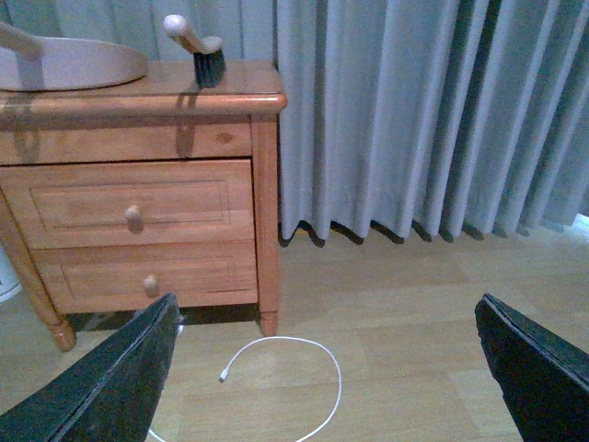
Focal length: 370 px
**Question:** please estimate depth for pixel [89, 82]
**Answer:** 0.51m

**Question:** please estimate depth for pixel [513, 73]
**Answer:** 0.82m

**Question:** please estimate depth for pixel [216, 211]
**Answer:** 0.60m

**Question:** please estimate depth for pixel [361, 214]
**Answer:** 0.95m

**Question:** please estimate depth for pixel [145, 150]
**Answer:** 0.53m

**Question:** please estimate depth for pixel [70, 26]
**Answer:** 0.72m

